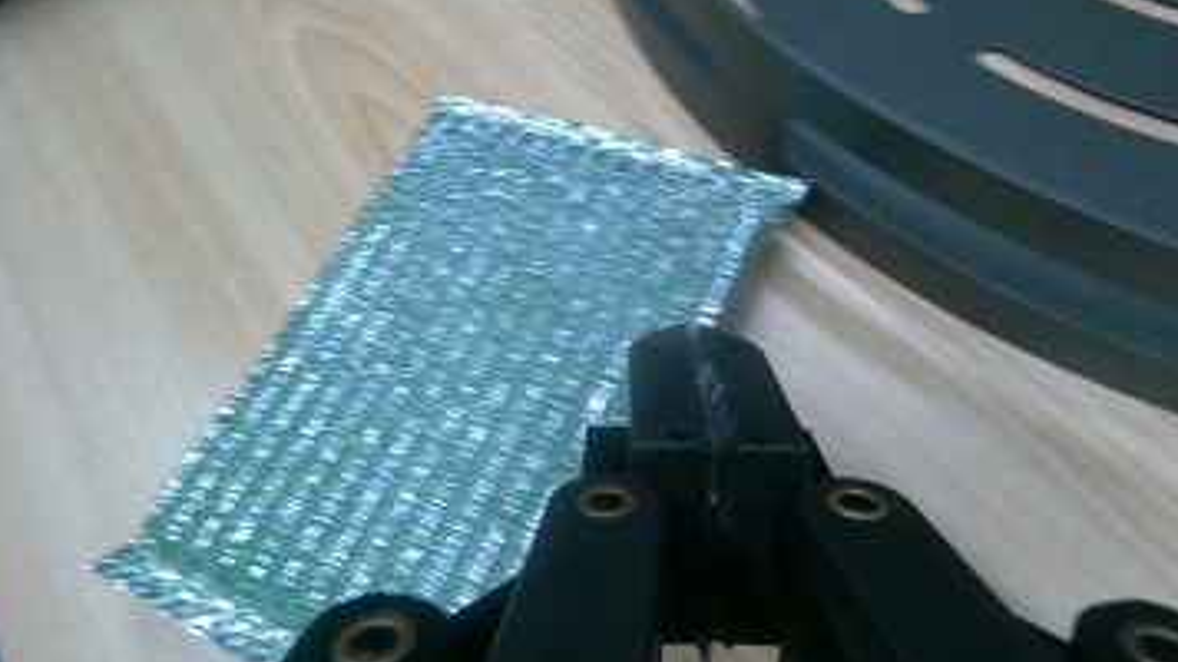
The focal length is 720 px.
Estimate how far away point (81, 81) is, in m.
0.21
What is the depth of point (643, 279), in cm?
15.7
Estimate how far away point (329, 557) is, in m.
0.14
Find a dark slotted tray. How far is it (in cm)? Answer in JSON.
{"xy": [1043, 117], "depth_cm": 17.2}
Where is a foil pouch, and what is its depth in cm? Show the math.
Pixel: (554, 236)
Edges: (247, 658), (631, 140)
Apparent span = sqrt((631 - 247)**2 + (658 - 140)**2) = 645 px
True span ~ 13.5 cm
Depth = focal length * true span / apparent span = 720 * 13.5 / 645 = 15.1 cm
